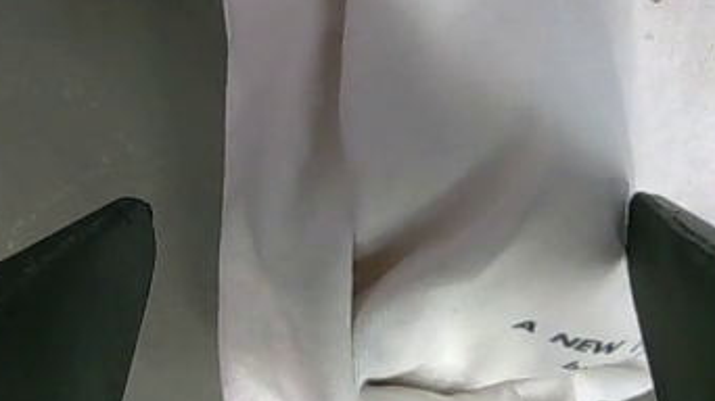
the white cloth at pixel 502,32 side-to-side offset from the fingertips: 2 cm right
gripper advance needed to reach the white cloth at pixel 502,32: 1 cm
